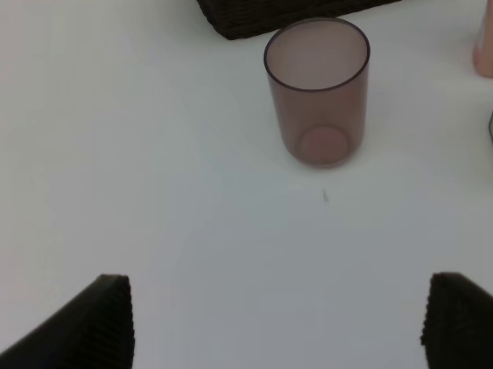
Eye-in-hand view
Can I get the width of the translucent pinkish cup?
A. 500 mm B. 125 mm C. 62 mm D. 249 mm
C

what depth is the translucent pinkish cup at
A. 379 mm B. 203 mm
A

